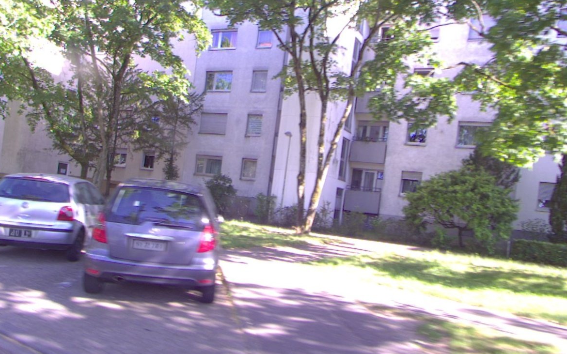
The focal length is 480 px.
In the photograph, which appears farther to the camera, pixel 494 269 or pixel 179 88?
pixel 179 88

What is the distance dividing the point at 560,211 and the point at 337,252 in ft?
35.4

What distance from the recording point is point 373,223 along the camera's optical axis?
80.5 feet

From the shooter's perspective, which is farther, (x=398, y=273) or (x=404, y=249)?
(x=404, y=249)

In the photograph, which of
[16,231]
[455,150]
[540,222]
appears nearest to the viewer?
[16,231]

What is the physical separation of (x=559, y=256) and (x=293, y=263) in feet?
42.0

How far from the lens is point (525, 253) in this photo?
1881cm

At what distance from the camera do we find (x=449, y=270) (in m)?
12.3

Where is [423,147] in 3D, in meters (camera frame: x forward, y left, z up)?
(25.99, -7.63, 1.50)

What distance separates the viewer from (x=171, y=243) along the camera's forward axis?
6105 mm

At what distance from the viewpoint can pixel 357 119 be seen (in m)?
28.6

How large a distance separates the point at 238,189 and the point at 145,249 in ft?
82.2

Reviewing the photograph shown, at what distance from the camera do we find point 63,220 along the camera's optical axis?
8.27 m

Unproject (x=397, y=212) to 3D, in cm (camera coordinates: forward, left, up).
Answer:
(2622, -629, -191)

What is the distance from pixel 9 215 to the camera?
8089mm

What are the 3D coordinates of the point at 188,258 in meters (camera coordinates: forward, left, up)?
(6.14, 1.22, -1.01)

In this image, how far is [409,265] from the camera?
1224cm

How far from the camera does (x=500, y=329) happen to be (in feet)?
21.4

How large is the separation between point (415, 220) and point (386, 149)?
597 cm

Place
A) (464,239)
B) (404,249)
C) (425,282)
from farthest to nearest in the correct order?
(464,239) → (404,249) → (425,282)

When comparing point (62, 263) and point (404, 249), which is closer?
point (62, 263)

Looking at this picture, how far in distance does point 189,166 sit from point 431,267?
23085mm

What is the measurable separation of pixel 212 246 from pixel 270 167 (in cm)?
2398
